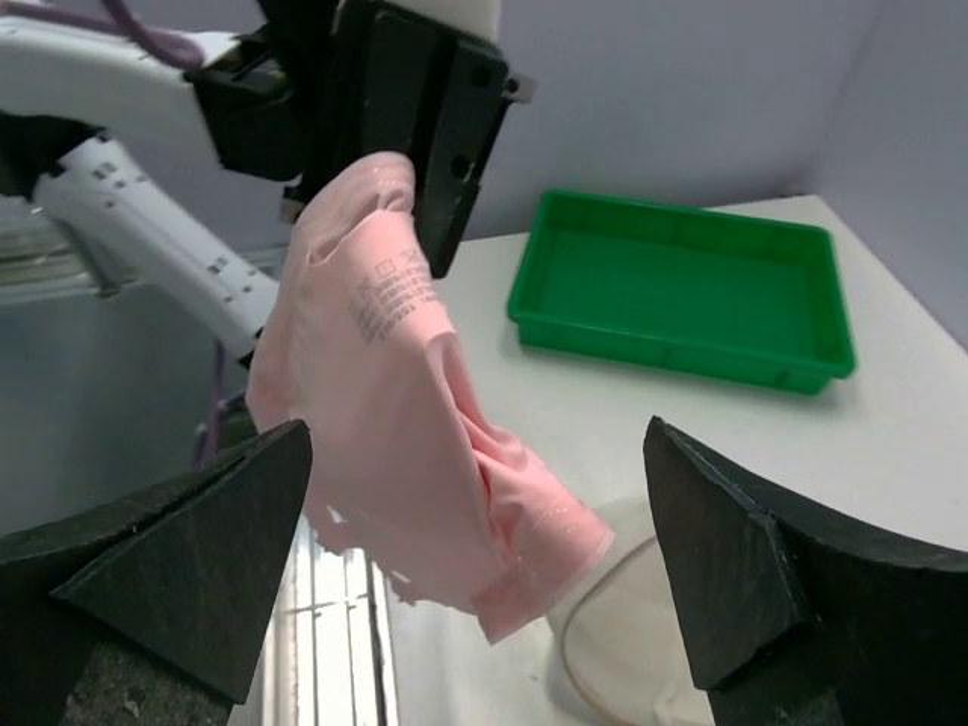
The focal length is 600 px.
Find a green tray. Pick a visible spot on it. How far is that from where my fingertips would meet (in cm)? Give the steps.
Where the fingertips would meet: at (475, 433), depth ≈ 14.9 cm
Green tray: at (676, 288), depth ≈ 76.5 cm
Ahead = object depth - fingertip depth = 76.5 - 14.9 = 61.6 cm
Right of the fingertips ≈ 23.7 cm
Down from the fingertips ≈ -11.1 cm
Distance = √(ahead² + right² + down²) = √(61.6² + 23.7² + (-11.1)²) = 66.9 cm
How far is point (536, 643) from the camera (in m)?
0.494
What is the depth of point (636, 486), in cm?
58.8
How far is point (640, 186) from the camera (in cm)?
88.7
